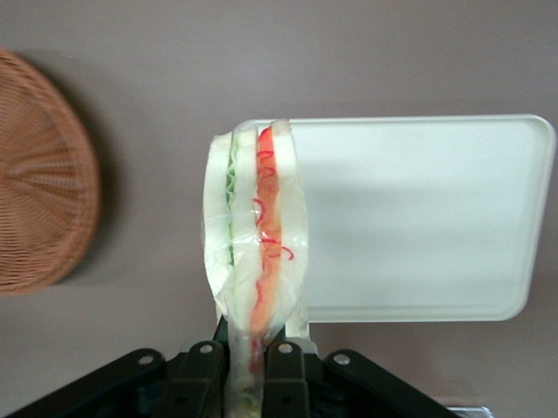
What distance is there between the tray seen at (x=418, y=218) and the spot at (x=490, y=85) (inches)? About 6.7 inches.
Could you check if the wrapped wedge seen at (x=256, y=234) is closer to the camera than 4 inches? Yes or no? no
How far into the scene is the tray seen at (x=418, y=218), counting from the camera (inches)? Roughly 16.7 inches.
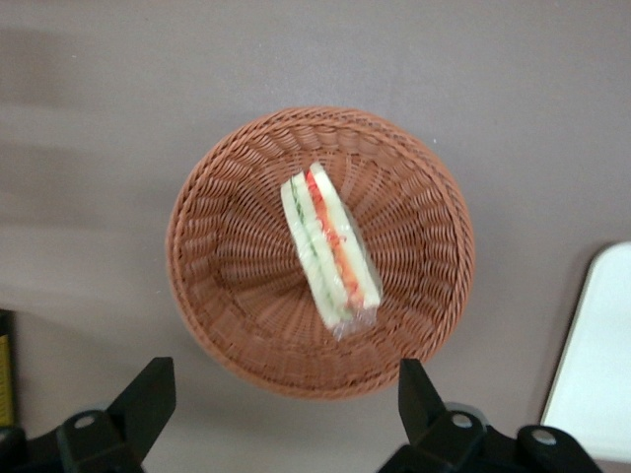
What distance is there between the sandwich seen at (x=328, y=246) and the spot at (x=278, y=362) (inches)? About 6.7 inches.
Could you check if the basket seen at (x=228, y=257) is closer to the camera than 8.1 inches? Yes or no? no
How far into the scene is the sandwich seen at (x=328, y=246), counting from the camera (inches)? Roughly 12.3 inches.
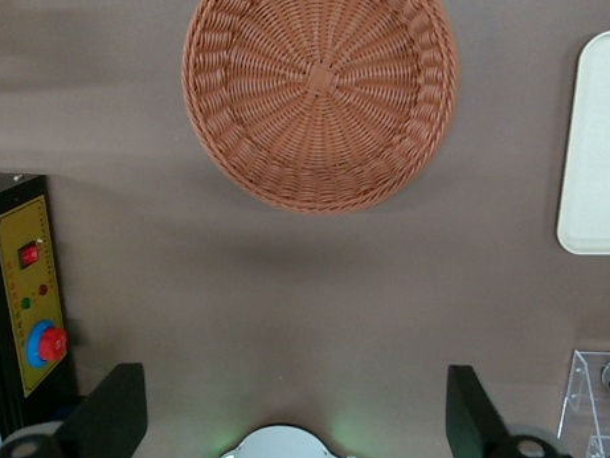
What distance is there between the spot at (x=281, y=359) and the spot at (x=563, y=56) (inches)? About 20.6 inches.
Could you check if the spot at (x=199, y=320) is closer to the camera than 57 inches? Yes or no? yes
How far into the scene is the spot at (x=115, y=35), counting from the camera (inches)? Roughly 23.5 inches.
